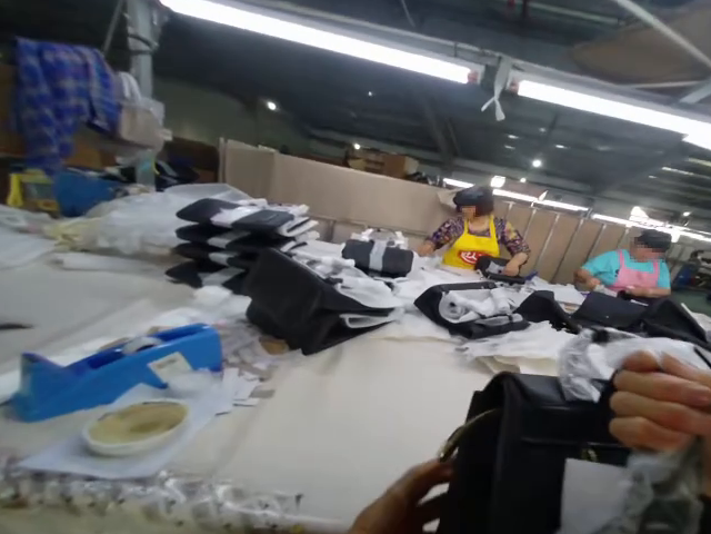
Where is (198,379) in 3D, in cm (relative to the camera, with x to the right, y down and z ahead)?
(-23.9, 24.3, 66.3)

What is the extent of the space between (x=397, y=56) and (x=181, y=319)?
1.320 metres

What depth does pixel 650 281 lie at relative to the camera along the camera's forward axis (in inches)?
68.32

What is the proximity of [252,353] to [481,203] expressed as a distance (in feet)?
5.007

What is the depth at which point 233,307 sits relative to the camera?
988mm

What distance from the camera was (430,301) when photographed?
97.8 centimetres

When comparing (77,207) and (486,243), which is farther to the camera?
(77,207)

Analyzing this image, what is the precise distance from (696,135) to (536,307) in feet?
3.915

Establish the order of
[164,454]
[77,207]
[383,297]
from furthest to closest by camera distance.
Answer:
[77,207]
[383,297]
[164,454]

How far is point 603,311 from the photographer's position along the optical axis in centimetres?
116.2

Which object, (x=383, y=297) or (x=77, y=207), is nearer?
(x=383, y=297)

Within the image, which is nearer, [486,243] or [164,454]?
[164,454]

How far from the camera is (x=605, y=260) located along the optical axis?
1.902m

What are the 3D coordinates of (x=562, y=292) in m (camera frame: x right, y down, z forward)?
(1.005, 0.157, 1.511)

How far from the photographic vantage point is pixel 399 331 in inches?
35.44

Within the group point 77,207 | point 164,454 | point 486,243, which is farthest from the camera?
point 77,207

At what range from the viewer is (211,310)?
95.6cm

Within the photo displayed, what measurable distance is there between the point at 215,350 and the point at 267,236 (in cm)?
59.8

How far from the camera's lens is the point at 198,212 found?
1115 millimetres

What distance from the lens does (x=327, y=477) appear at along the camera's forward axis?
44.7 centimetres

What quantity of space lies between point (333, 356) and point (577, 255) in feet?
10.224

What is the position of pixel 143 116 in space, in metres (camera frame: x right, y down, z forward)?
(-0.726, -0.728, 1.706)

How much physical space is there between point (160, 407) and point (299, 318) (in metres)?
0.251
